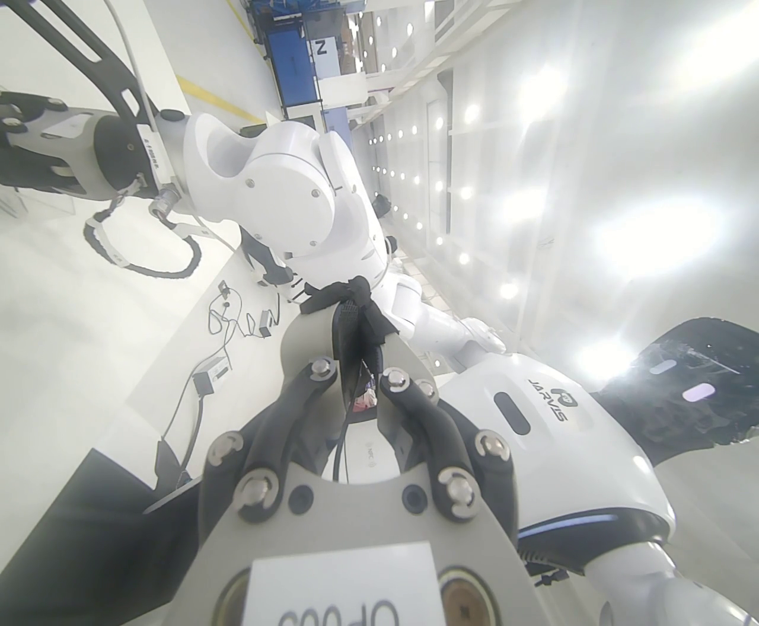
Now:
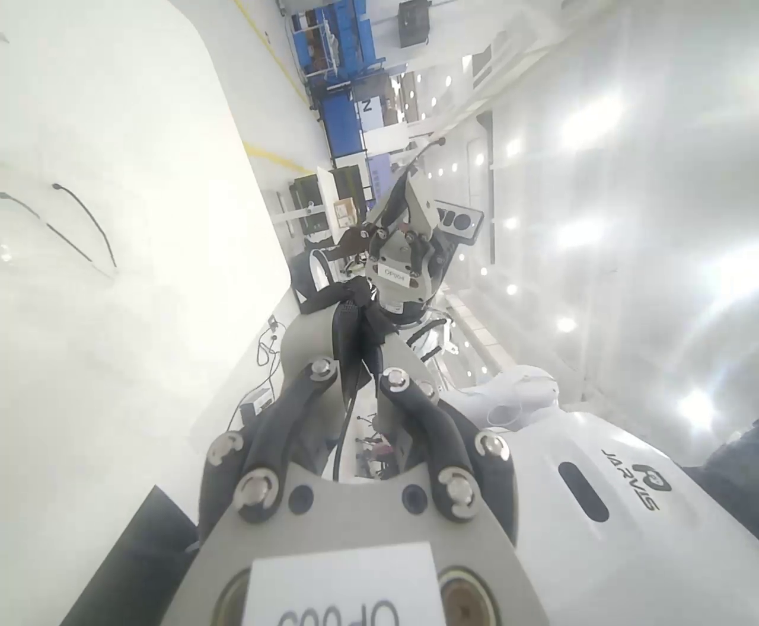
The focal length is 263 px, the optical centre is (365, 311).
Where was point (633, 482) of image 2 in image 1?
[550, 402]
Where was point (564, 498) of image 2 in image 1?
[497, 421]
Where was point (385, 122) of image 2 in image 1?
[342, 70]
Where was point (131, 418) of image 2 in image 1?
[56, 368]
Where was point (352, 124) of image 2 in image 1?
[305, 68]
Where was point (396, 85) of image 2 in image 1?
[354, 27]
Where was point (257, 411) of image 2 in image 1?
[214, 382]
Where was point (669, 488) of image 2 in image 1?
[576, 404]
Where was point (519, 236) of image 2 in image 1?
[472, 206]
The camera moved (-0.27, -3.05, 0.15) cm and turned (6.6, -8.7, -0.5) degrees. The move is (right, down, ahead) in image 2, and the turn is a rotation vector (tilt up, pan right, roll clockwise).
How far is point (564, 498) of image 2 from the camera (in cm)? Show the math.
Match in image 1: (497, 421)
Lens distortion: small
Without the rotation = (497, 421) rotated by (-6.6, 8.7, 0.5) degrees = (561, 474)
Disparity in y = 474 - 498 = -24 px
Pixels from centre = 474 - 311 = 163 px
Depth = (focal length * move down - pixels from centre * move ahead) / disparity = (263 * (-3.05) - 163 * 0.15) / (-24) = (-802.15 - 24.45) / (-24) = -826.6 / (-24) = 34.4 cm
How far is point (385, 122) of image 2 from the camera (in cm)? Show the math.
Match in image 1: (342, 70)
Lens distortion: small
Without the rotation = (342, 70) rotated by (-6.6, 8.7, 0.5) degrees = (384, 121)
Disparity in x = 384 - 385 = -1 px, too small to triangulate
Depth ≈ 595.2 cm
